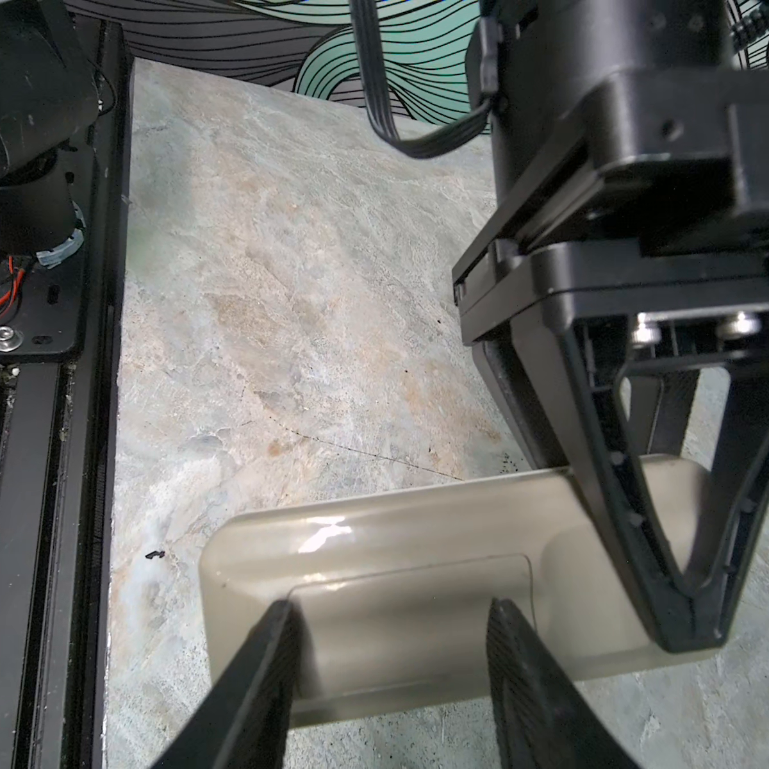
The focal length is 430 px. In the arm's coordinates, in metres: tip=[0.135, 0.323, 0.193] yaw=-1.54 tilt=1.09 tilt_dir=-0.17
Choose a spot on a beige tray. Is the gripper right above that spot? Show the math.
Beige tray: at (395, 553)
Where the gripper would land: (382, 625)
Offset right in the picture ~ 0.001 m
Offset up in the picture ~ 0.013 m
Picture right, in the arm's axes = (cos(yaw), sin(yaw)) = (cos(-1.54), sin(-1.54)) = (0.031, -1.000)
Picture up, in the arm's axes = (-sin(yaw), cos(yaw)) = (1.000, 0.031)
Move = offset right * picture right + offset up * picture up = 0.001 * (0.031, -1.000) + 0.013 * (1.000, 0.031) = (0.013, -0.001) m
Target = tip + move = (0.135, 0.323) + (0.013, -0.001) = (0.148, 0.322) m
Length of the move = sqrt(0.013**2 + (-0.001)**2) = 0.013 m
Lined up (within 0.02 m)? 0.013 < 0.02, so yes
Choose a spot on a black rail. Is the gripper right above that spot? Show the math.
Black rail: at (34, 466)
Where the gripper would land: (382, 625)
Offset right in the picture ~ -0.143 m
Offset up in the picture ~ 0.090 m
Picture right, in the arm's axes = (cos(yaw), sin(yaw)) = (cos(-1.54), sin(-1.54)) = (0.031, -1.000)
Picture up, in the arm's axes = (-sin(yaw), cos(yaw)) = (1.000, 0.031)
Move = offset right * picture right + offset up * picture up = -0.143 * (0.031, -1.000) + 0.090 * (1.000, 0.031) = (0.086, 0.146) m
Target = tip + move = (0.135, 0.323) + (0.086, 0.146) = (0.221, 0.469) m
Length of the move = sqrt(0.086**2 + 0.146**2) = 0.169 m
Lined up (within 0.02 m)? 0.169 >= 0.02, so no
